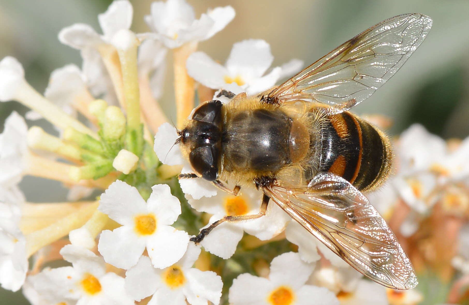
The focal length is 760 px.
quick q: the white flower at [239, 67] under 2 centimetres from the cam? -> no
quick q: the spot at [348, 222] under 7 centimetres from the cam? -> yes
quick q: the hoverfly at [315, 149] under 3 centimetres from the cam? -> no
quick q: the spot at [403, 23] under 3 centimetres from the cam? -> no
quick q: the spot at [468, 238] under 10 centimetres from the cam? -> yes
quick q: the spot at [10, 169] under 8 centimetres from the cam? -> yes
